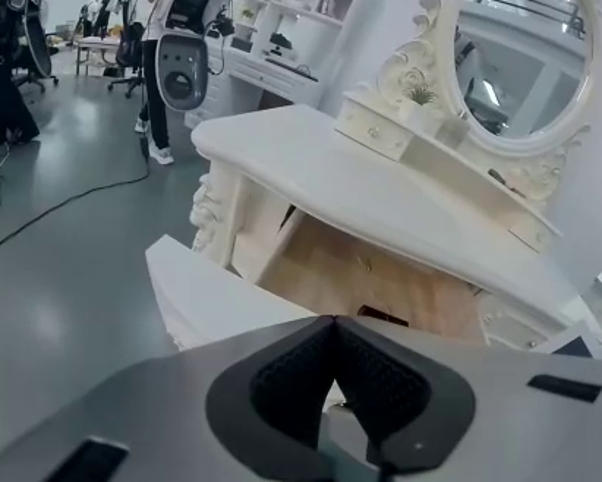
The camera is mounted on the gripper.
Is the spot at pixel (491, 35) farther from the camera than the spot at pixel (429, 41), or is it the other way around? Answer: the spot at pixel (491, 35)
How far is the spot at pixel (535, 286) from the dressing table near (356, 178)? Use inches. Answer: 15.6 in
Would you say the dressing table near (356, 178) lies more than 23 in from where the camera is? Yes or no? Answer: no
What's the z-distance of the spot at pixel (535, 286) from the camera? Use inches. Answer: 10.8 in
Find the distance between the spot at pixel (262, 172) and the camera. Use inches. Answer: 9.8 in
Which object, the spot at pixel (482, 251) or the spot at pixel (185, 135), has more distance to the camera? Answer: the spot at pixel (185, 135)
